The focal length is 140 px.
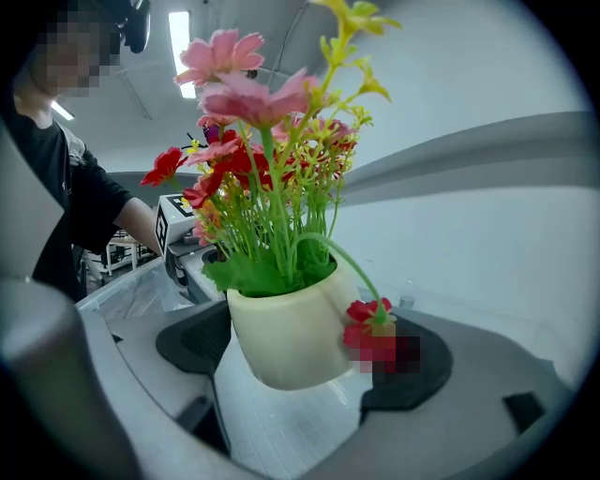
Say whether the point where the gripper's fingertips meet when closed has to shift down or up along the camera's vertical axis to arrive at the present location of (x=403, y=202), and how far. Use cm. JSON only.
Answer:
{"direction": "up", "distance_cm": 22.1}

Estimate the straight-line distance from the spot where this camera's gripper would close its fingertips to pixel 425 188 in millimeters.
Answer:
742

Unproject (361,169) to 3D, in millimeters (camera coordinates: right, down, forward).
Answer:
(352, -365, 691)

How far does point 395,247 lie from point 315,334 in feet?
2.439

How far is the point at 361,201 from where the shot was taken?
85.8 cm

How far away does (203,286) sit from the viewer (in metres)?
0.115

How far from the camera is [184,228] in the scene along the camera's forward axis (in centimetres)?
14.8

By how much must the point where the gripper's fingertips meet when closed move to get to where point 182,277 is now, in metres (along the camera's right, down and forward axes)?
(-0.133, -0.003, 0.036)

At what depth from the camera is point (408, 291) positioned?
1.693 ft

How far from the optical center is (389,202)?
2.187ft

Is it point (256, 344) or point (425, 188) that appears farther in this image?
point (425, 188)

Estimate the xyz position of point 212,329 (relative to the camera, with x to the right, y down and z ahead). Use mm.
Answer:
(-45, 50, 61)

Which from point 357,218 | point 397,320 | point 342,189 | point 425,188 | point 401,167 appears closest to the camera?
point 397,320

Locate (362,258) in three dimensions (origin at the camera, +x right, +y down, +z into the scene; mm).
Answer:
(403, 137, 820)

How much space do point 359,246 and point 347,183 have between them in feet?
1.471

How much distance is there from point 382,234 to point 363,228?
0.498ft

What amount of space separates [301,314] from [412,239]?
0.718 meters

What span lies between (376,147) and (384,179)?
0.649 ft

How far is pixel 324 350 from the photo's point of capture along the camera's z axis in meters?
0.058

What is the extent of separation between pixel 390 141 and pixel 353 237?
23.60 inches

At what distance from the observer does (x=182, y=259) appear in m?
0.131

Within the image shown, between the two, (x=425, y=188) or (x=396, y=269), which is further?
(x=396, y=269)

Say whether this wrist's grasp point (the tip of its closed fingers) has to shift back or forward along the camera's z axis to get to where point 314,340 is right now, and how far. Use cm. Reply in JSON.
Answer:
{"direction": "back", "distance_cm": 4.8}

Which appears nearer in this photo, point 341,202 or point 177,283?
point 177,283

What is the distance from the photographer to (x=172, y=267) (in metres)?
0.140

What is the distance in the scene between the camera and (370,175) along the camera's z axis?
0.752 metres

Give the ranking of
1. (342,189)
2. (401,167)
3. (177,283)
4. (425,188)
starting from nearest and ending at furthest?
(177,283) < (425,188) < (401,167) < (342,189)
